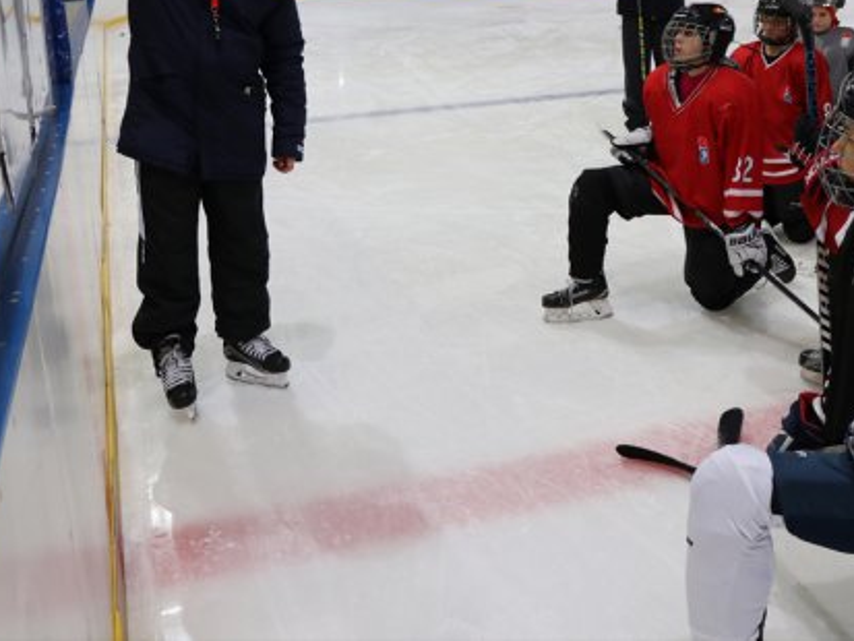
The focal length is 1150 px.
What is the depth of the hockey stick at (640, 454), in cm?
253.7
